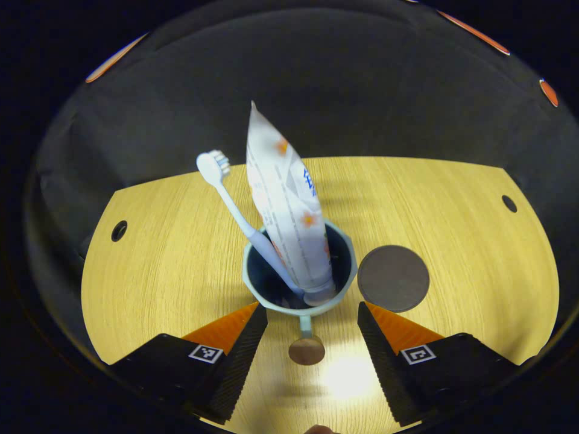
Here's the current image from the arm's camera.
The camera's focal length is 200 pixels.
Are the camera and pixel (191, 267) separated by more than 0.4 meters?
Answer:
no
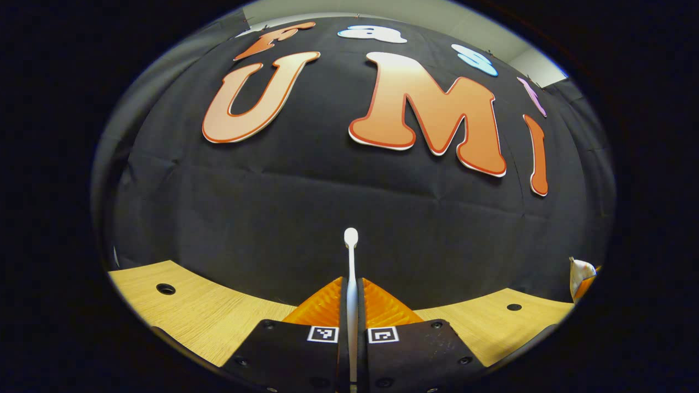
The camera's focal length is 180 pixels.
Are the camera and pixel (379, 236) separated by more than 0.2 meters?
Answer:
yes
